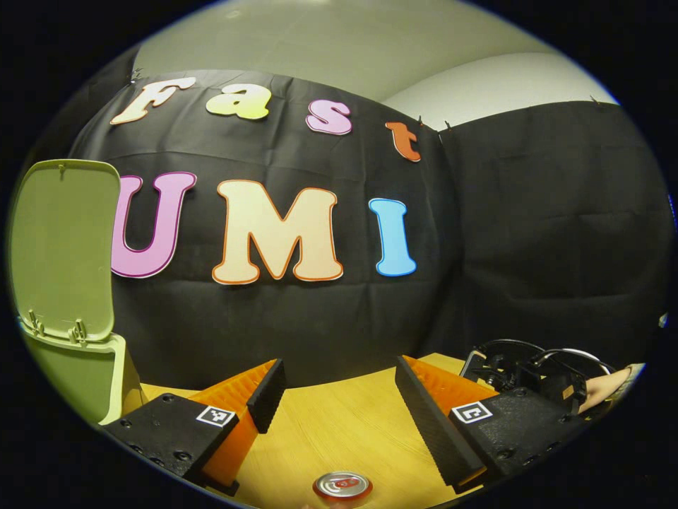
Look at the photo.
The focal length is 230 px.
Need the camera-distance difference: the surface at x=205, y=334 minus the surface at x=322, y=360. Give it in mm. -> Roughly -120 millimetres
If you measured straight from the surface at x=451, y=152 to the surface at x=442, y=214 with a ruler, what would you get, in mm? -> Roughly 499 millimetres
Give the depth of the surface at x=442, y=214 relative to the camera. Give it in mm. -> Roughly 873 millimetres
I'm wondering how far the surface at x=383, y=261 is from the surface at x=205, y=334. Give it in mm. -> Roughly 548 millimetres
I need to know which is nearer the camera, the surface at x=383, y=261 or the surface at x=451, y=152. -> The surface at x=383, y=261
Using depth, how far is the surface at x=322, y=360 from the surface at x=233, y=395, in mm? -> Roughly 530 millimetres
